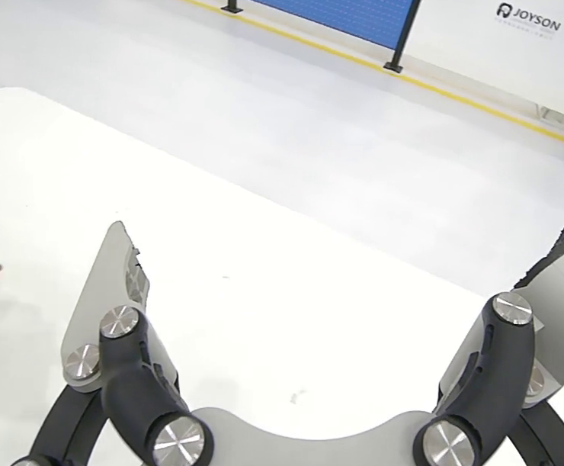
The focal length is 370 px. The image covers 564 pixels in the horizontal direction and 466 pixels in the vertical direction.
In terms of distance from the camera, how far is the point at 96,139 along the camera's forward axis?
0.624 metres

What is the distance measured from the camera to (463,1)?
207.9cm

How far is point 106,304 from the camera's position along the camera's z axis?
4.09 inches

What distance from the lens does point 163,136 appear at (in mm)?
1708

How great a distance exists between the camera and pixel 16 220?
1.637 feet

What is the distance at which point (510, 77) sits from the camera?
226.2 centimetres

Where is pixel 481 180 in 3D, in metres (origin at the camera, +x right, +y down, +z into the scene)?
(1.019, -0.272, 1.766)

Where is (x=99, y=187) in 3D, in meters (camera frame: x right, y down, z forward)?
(-0.266, -0.069, 0.555)

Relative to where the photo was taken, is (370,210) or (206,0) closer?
(370,210)

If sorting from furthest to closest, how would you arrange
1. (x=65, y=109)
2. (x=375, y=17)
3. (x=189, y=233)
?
(x=375, y=17) → (x=65, y=109) → (x=189, y=233)

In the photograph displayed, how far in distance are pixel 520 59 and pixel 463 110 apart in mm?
587

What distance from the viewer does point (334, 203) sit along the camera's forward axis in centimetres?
155.9

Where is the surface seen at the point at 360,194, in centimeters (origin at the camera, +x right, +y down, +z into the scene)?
(32.7, -17.4, 160.3)

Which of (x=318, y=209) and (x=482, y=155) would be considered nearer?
(x=318, y=209)

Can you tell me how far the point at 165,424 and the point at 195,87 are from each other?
84.03 inches

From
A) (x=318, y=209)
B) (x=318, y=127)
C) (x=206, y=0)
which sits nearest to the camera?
(x=318, y=209)

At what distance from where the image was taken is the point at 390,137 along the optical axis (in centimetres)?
189.5

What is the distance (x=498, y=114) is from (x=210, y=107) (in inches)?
74.27

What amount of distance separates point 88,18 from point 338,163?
1964 mm

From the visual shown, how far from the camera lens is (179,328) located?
429 millimetres

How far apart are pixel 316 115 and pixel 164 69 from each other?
2.960 ft

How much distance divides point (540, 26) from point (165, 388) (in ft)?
9.462
